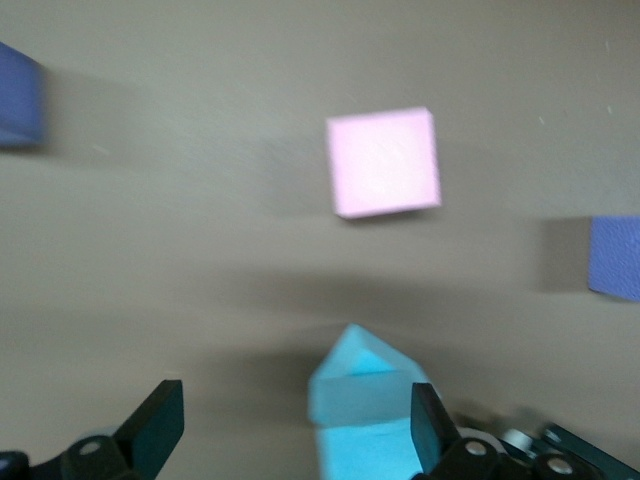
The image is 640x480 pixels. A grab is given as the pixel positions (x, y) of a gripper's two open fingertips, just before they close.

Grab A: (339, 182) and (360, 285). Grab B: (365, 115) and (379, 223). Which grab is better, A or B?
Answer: B

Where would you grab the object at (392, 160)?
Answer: [[370, 108], [382, 229]]

